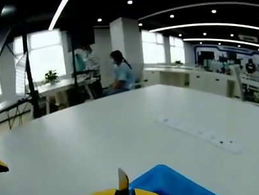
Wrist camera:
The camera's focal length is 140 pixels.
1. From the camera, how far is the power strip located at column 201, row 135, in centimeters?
33.5 cm.
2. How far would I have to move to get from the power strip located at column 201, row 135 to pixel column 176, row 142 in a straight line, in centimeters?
8.5 cm.
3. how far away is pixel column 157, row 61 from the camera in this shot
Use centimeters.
544.0 cm.
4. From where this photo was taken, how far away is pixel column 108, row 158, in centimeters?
27.3 cm.
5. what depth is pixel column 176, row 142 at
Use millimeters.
316 mm.
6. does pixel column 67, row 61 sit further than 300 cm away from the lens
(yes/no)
Yes.
